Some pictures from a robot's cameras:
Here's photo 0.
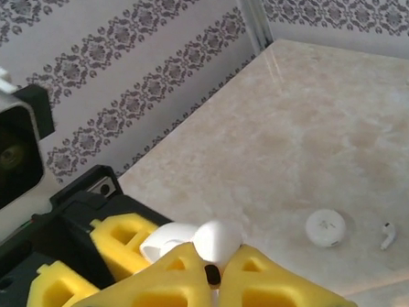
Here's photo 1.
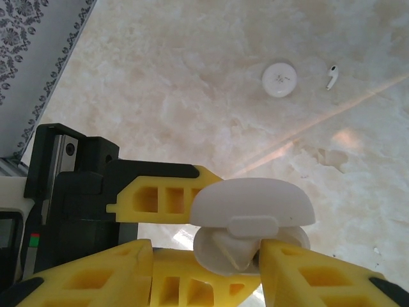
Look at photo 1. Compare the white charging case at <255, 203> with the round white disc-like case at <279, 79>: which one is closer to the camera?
the white charging case
